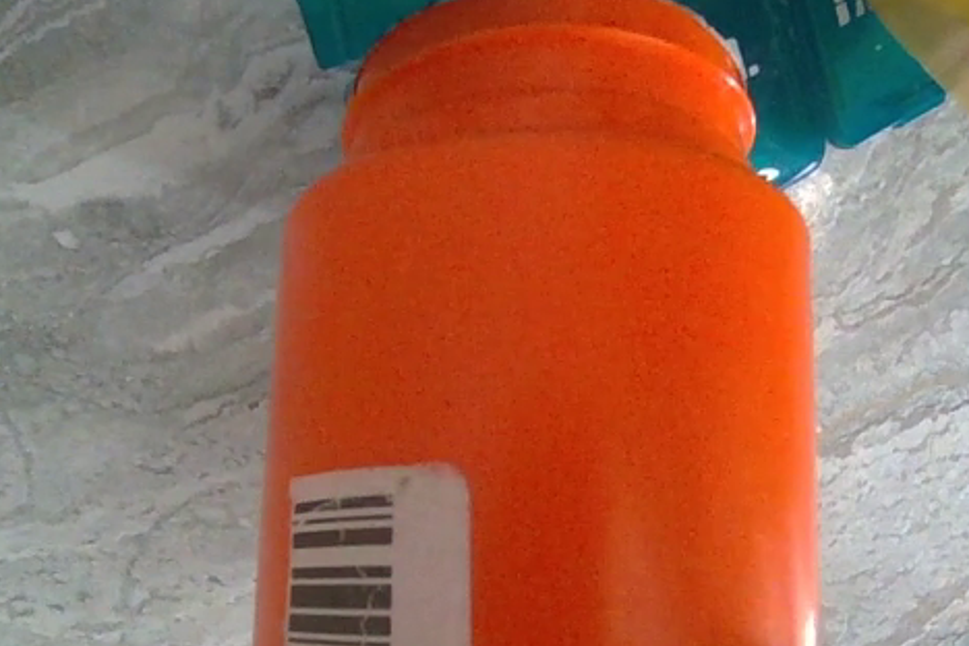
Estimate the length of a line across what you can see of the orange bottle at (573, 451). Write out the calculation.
Real size: about 4.8 cm
Edges: (268, 451), (814, 451)
Size in the image = 814 - 268 = 546 px
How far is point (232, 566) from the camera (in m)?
0.136
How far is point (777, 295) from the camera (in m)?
0.070
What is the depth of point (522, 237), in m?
0.061
